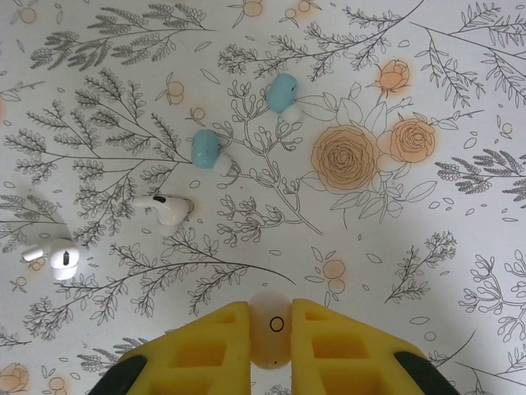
How much distance separates the camera from the whitish earbud @ (268, 346)? Report lengths in millimeters. Answer: 85 mm
Range to pixel (205, 174)? Report lengths in millimeters. Answer: 189 mm
What's the depth to pixel (291, 11)? Report lengths in millimeters. Answer: 189 mm
